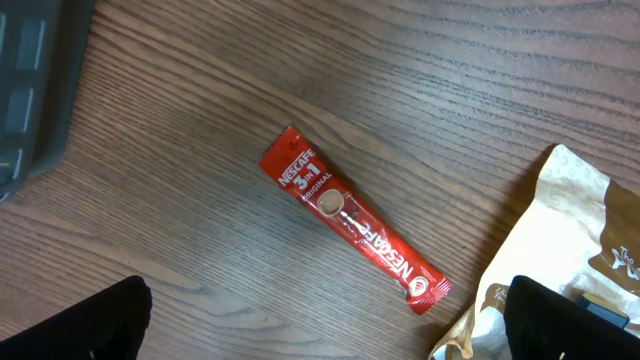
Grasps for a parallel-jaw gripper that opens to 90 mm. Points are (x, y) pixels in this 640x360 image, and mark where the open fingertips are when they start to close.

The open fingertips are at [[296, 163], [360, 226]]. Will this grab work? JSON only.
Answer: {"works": false, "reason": "too_narrow"}

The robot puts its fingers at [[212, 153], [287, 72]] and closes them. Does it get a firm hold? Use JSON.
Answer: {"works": false, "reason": "misses"}

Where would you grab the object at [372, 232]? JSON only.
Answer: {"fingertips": [[321, 251], [403, 197]]}

